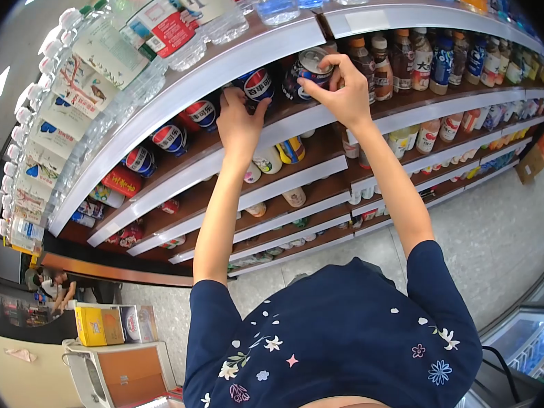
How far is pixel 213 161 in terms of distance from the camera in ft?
1.357

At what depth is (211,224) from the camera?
0.335 metres

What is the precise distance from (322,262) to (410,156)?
1.017m

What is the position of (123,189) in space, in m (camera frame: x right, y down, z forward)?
(-0.364, -0.041, 0.427)

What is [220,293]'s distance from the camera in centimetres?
30.7

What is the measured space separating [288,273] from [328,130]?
1.214 m

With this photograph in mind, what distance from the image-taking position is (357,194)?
0.900 m

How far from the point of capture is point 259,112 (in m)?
0.337

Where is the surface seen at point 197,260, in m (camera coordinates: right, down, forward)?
(-0.128, 0.097, 0.339)

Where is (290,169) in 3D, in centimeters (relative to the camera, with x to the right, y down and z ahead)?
(5.1, -9.4, 56.8)

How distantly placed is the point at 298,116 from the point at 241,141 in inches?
4.74

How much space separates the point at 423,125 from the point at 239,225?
32.11 inches

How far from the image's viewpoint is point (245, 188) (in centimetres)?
58.9

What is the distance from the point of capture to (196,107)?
1.148 ft

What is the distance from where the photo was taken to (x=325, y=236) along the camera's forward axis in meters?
1.304

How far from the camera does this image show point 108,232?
1.775ft
